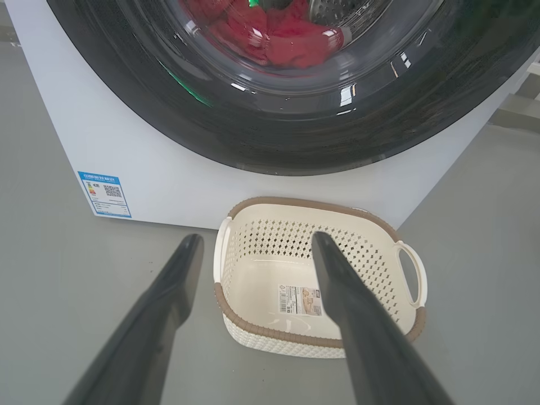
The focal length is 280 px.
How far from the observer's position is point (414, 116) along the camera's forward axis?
309mm

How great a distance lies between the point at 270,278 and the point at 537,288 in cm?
59.9

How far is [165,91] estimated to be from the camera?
0.297 meters

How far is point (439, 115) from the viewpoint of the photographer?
306 mm

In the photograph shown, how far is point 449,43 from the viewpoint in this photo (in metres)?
0.272

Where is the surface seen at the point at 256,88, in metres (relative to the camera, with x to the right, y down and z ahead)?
(-0.018, -0.144, 0.343)

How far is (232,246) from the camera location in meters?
0.460

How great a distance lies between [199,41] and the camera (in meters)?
0.323

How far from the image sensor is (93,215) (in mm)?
526

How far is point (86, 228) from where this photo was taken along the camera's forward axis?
505 millimetres

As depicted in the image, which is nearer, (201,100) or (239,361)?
(201,100)

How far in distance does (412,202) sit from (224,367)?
0.401m

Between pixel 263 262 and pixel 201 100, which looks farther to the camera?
pixel 263 262

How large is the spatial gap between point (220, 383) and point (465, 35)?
0.506 meters

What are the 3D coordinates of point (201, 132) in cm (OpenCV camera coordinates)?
(-8.4, -8.4, 32.9)

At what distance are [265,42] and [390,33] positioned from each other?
154 millimetres

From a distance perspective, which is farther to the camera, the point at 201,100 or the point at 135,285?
the point at 135,285
